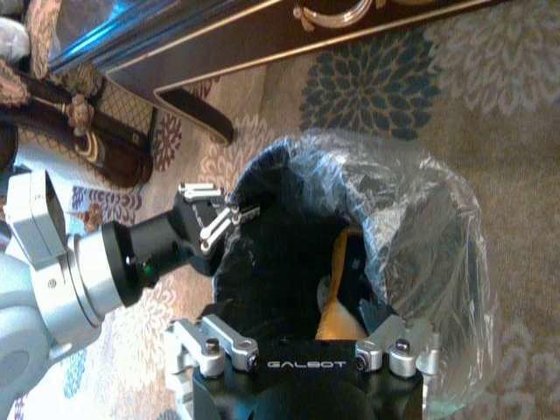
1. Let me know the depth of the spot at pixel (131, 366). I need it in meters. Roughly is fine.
about 1.15 m
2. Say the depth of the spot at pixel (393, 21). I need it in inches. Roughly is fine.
about 15 in
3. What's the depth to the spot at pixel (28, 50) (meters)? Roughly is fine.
about 1.04 m
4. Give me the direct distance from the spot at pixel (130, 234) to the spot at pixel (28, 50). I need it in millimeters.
about 1186 mm
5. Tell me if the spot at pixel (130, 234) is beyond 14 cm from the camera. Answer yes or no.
yes
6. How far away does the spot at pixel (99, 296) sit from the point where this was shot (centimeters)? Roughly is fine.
about 26 cm
